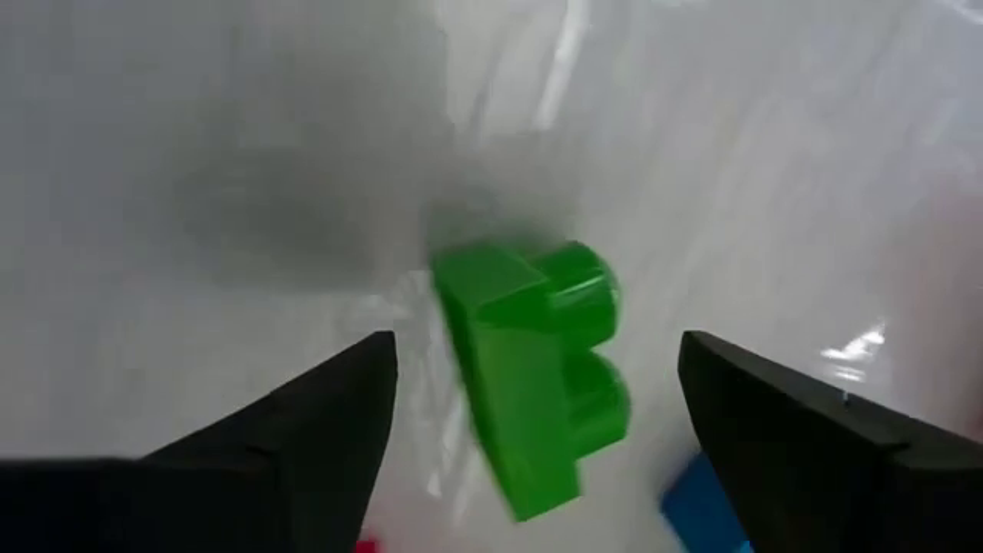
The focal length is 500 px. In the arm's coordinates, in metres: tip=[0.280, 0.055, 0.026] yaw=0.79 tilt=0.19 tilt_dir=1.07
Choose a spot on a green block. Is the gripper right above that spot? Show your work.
Green block: at (533, 377)
Spot straight below the gripper: (535, 355)
Offset right in the picture ≈ 0.000 m
Offset up in the picture ≈ -0.006 m
Picture right, in the arm's axes = (cos(yaw), sin(yaw)) = (cos(0.79), sin(0.79)) = (0.704, 0.710)
Picture up, in the arm's axes = (-sin(yaw), cos(yaw)) = (-0.710, 0.704)
Move = offset right × picture right + offset up × picture up = 0.000 × (0.704, 0.710) + (-0.006) × (-0.710, 0.704) = (0.004, -0.004) m
Goal = tip + move = (0.280, 0.055) + (0.004, -0.004) = (0.284, 0.051) m
Distance to move = √(0.004² + (-0.004)²) = 0.006 m
Lined up (within 0.02 m)? 0.006 < 0.02, so yes
